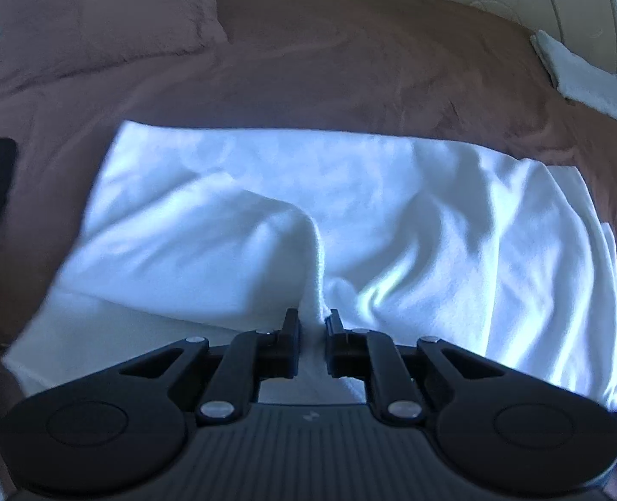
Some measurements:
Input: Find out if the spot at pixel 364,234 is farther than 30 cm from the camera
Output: No
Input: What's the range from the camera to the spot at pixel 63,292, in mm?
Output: Close to 184 mm.
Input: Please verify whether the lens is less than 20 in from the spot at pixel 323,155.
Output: Yes
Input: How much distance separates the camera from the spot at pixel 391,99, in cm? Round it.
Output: Estimated at 32 cm.
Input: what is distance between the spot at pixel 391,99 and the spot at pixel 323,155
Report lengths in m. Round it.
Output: 0.14 m
